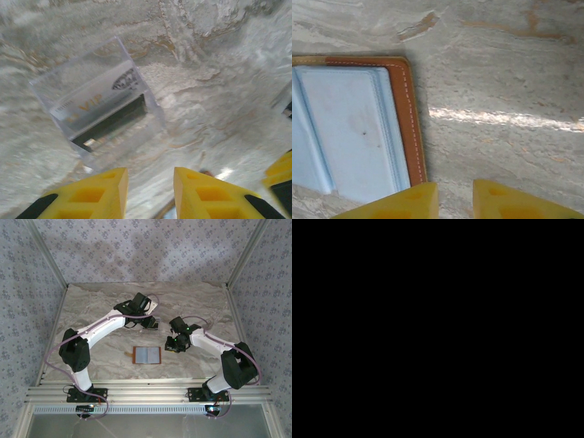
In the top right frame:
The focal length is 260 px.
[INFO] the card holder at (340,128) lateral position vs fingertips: 2.7 in to the left.
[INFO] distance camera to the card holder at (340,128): 6.1 in.
